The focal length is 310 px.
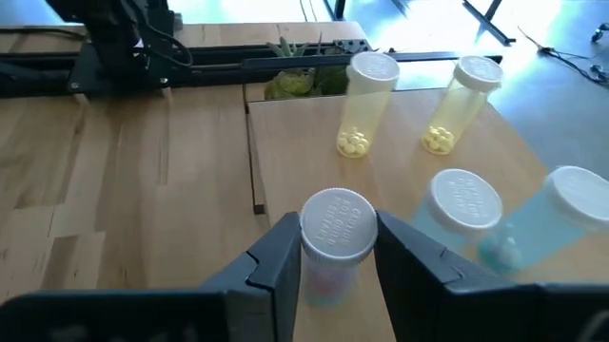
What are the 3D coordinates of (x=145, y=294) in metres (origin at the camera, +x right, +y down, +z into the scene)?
(-0.019, 0.014, 0.035)

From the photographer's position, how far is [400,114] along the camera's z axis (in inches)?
9.12

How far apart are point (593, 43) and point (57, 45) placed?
348.0cm

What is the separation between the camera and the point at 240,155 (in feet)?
1.251

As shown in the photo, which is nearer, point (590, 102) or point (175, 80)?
point (175, 80)

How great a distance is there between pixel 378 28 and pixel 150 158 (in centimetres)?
241.1

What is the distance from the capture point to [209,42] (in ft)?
1.688

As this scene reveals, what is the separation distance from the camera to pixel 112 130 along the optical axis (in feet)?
1.259

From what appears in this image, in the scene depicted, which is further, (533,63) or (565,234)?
(533,63)

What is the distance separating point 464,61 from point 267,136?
0.125 metres

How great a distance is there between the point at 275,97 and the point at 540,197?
269 mm

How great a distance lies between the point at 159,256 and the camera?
0.962ft

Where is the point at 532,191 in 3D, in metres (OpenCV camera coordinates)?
(0.143, 0.013, 0.197)

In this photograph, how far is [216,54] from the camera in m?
0.471

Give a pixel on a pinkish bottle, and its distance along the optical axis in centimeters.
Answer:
(334,228), 9.8 centimeters

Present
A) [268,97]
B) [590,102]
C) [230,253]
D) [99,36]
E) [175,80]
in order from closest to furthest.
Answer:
1. [230,253]
2. [268,97]
3. [99,36]
4. [175,80]
5. [590,102]

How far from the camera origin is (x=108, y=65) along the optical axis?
1.315 ft

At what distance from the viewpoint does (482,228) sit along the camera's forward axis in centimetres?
10.5
